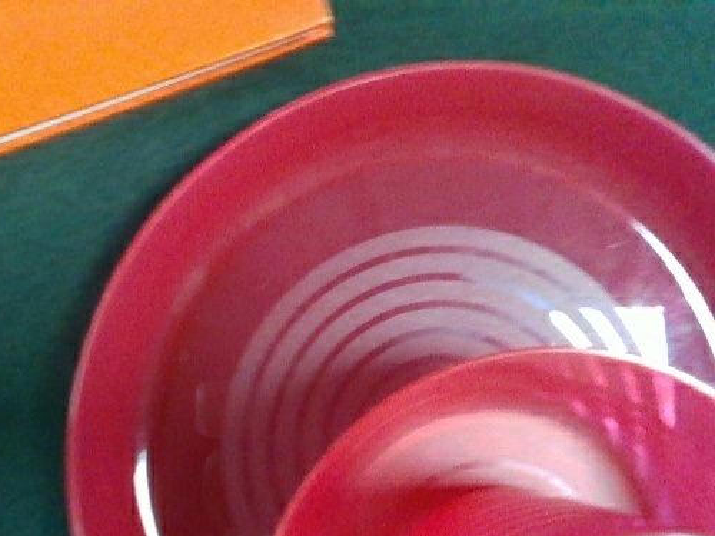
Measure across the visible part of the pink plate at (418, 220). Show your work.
Real size ≈ 17.1 cm
Opposite edges: (70, 521), (677, 127)
Size in pixels = √((677 − 70)² + (521 − 127)²) = 724 px
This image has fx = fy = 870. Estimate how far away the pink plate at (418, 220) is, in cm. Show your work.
Depth = focal length × real size ÷ size in pixels = 870 × 17.1 ÷ 724 = 20.5 cm
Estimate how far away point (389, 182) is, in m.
0.223
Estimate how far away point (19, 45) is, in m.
0.216
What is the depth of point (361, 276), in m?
0.225
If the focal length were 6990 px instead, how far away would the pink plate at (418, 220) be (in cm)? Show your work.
Depth = focal length × real size ÷ size in pixels = 6990 × 17.1 ÷ 724 = 165.1 cm
